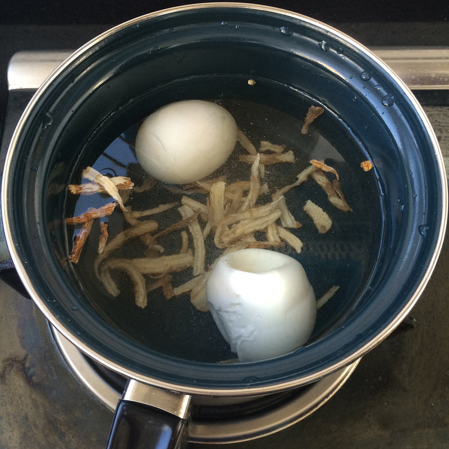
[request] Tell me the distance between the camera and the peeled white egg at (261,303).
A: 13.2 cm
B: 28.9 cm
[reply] B
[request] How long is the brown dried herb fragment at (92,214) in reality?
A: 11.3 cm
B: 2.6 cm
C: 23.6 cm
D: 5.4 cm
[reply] B
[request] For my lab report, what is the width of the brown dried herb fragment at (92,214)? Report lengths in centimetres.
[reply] 0.6 cm
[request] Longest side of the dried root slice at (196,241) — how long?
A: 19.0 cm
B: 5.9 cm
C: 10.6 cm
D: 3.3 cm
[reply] D
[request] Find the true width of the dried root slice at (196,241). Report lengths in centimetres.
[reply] 0.5 cm
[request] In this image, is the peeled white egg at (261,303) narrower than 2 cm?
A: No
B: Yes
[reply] A
